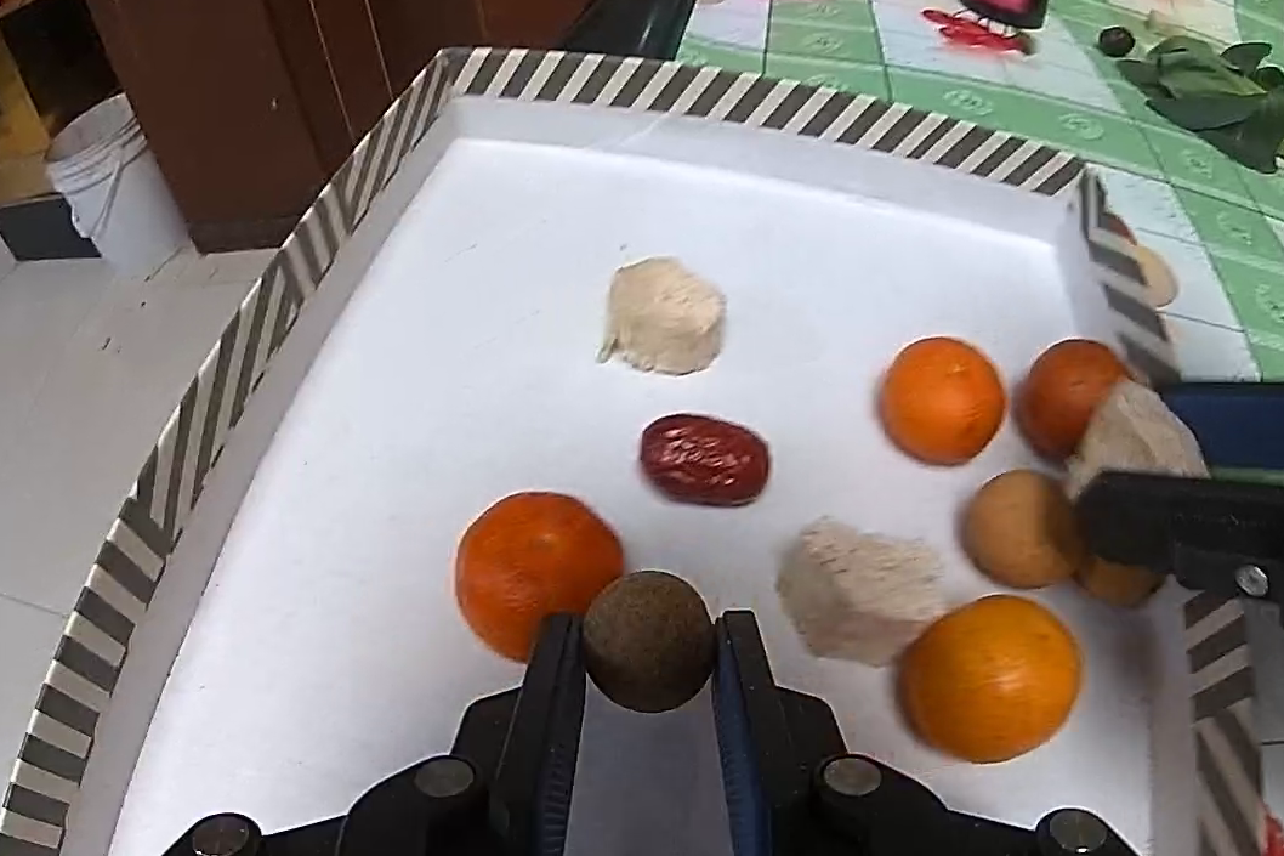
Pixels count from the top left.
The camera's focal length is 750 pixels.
Q1. If x increases rightward in the image, is the image x of the small dark-brown round fruit @ column 651, row 633 minus the image x of the small round brown fruit @ column 1021, row 528 positive or negative?
a. negative b. positive
A1. a

Q2. From the camera's spot, on which side of the small round brown fruit @ column 1021, row 528 should I tell someone to look for the red date, right or left?
a. right b. left
A2. b

